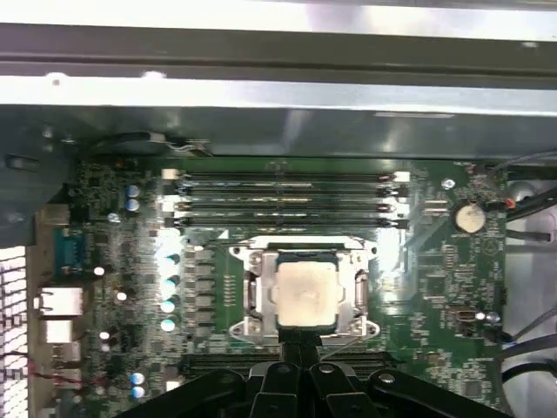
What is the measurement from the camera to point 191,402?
95 millimetres

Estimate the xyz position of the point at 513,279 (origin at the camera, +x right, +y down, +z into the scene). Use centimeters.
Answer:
(18.2, 5.2, 26.3)

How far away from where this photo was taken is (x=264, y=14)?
0.276 feet

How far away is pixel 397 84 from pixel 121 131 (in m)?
0.139

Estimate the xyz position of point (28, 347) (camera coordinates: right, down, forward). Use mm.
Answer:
(-145, 78, 197)

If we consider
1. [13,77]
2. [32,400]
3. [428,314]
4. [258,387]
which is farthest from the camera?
[428,314]

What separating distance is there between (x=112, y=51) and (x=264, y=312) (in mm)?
187

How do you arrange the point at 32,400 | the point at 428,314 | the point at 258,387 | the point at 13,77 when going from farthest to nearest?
the point at 428,314
the point at 32,400
the point at 258,387
the point at 13,77

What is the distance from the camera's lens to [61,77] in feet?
0.274

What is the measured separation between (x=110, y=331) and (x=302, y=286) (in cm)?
13.2

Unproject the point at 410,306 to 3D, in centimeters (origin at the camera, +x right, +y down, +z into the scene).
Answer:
(9.5, 6.7, 24.6)

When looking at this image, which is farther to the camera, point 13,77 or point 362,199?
point 362,199

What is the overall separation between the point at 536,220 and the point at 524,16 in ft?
0.767

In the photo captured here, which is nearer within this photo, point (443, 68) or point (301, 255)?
point (443, 68)

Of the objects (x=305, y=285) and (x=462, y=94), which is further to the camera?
(x=305, y=285)

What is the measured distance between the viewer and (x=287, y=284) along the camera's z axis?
233mm

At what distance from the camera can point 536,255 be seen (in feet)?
0.867

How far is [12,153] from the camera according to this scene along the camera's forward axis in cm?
14.6

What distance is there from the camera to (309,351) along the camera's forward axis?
0.136 m

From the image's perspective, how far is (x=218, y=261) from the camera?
23.8 centimetres

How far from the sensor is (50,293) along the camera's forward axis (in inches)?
8.04

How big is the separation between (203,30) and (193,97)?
16 millimetres

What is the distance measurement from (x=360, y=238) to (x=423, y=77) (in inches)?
6.45
